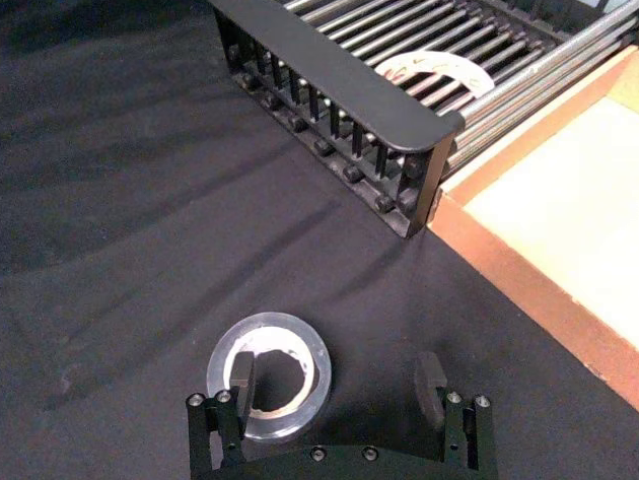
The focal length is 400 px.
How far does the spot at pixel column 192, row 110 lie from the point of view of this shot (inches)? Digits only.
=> 12.8
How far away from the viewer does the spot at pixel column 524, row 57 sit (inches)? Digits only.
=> 12.6
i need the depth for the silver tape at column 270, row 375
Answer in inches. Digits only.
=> 8.2
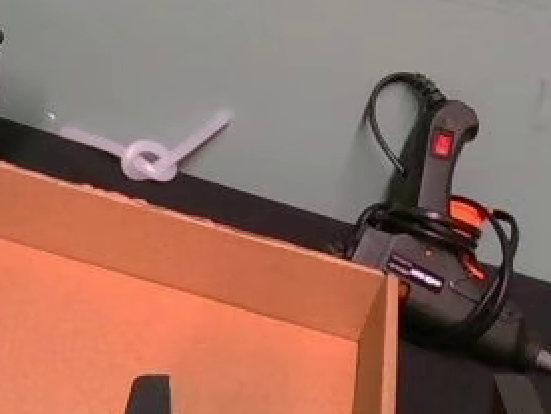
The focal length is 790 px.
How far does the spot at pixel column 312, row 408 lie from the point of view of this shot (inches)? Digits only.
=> 12.8
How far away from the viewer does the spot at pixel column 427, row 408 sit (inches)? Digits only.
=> 13.4
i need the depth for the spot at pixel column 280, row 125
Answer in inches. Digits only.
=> 16.7
